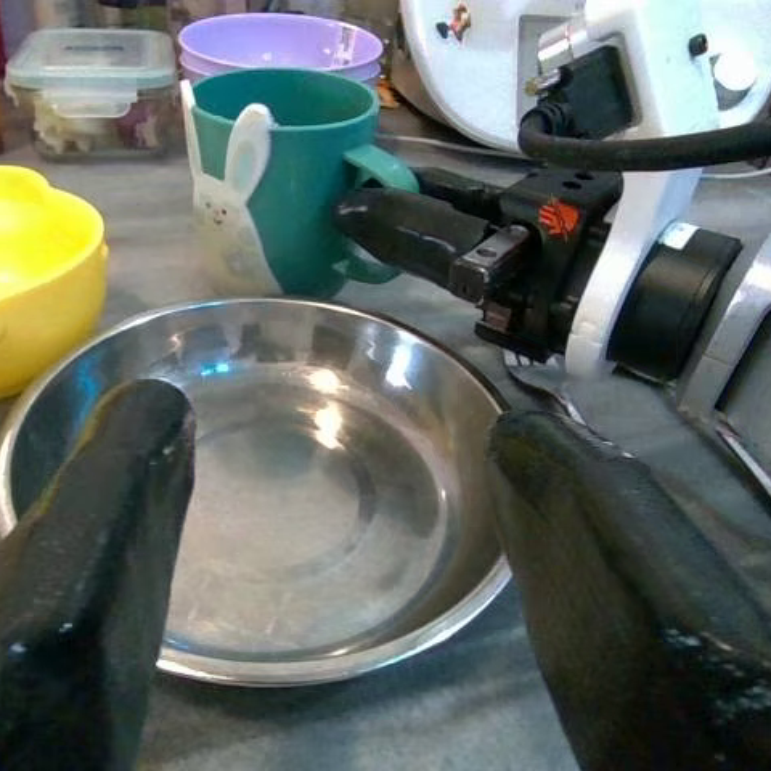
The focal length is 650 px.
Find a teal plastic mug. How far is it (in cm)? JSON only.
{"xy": [278, 137], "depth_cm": 24.3}
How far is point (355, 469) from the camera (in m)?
0.23
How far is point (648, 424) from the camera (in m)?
0.27
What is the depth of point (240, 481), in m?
0.23
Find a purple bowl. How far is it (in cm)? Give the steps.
Pixel: (238, 40)
Endpoints: (178, 40), (382, 47)
Size in the image = √((382 − 178)² + (47 − 40)²) = 204 px
Actual size ≈ 14.7 cm
Distance = focal length × actual size ÷ size in the image = 650 × 14.7 ÷ 204 = 46.8 cm
